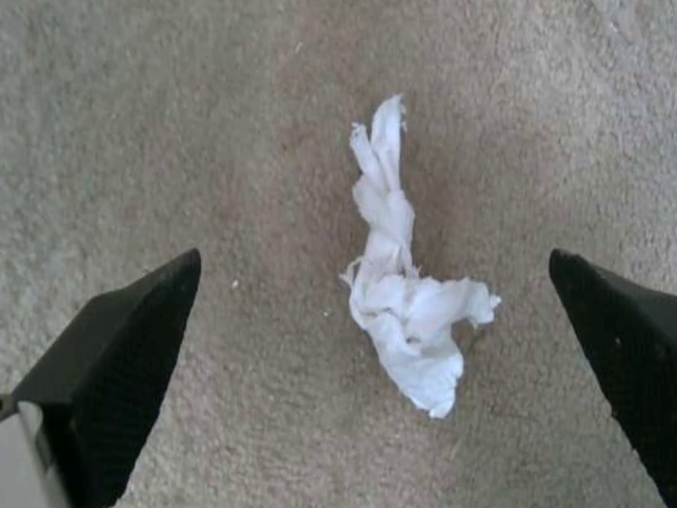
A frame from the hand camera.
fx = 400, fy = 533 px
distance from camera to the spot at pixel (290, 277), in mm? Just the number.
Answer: 171
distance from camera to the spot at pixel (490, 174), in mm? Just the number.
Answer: 174
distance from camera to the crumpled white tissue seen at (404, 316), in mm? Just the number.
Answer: 144
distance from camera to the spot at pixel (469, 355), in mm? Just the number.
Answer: 175
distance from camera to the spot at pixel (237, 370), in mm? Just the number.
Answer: 170
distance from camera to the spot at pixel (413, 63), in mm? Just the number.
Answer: 172
